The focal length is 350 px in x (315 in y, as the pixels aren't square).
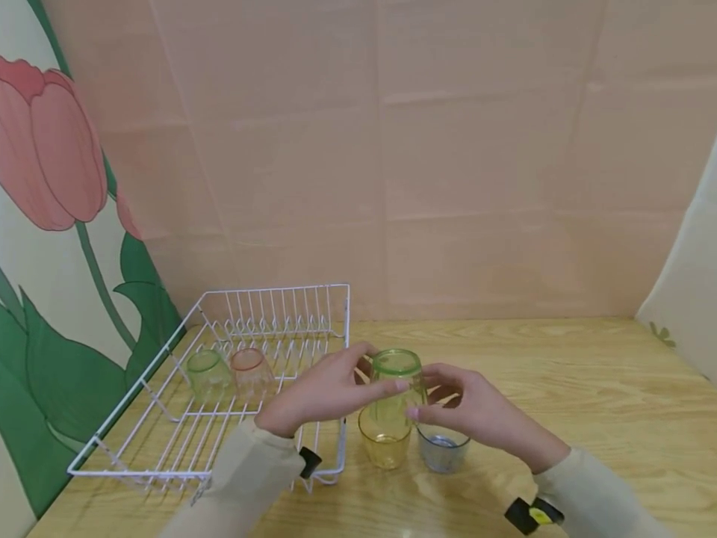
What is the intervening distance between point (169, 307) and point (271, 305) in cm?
24.0

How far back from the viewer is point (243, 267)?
75.4 cm

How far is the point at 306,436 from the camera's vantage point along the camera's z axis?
556 mm

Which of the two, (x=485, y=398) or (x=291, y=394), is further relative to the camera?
(x=485, y=398)

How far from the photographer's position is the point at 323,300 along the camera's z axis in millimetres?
792

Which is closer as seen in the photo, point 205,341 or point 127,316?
point 127,316

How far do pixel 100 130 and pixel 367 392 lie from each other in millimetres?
665

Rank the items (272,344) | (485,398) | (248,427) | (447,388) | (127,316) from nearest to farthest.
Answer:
1. (248,427)
2. (485,398)
3. (447,388)
4. (127,316)
5. (272,344)

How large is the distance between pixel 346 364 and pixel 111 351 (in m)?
0.481

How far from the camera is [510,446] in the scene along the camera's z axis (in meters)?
0.351

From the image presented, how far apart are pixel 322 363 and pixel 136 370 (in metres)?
0.498

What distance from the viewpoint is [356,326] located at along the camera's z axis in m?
0.818

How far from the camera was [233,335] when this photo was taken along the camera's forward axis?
77.6 centimetres

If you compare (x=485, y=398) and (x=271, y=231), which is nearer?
(x=485, y=398)

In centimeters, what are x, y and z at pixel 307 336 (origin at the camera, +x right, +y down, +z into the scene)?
(-11.4, 16.5, 78.0)

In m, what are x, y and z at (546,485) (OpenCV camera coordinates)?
(0.171, 0.218, 0.333)

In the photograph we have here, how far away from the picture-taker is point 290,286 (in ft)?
2.568

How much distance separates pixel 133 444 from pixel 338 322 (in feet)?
1.431

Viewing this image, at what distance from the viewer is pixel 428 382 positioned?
45.2 centimetres

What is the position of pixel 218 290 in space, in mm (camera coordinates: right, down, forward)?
(-317, 53, 788)

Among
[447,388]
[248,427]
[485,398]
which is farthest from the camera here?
[447,388]

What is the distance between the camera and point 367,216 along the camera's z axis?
67.9cm

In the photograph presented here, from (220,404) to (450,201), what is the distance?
57.3cm
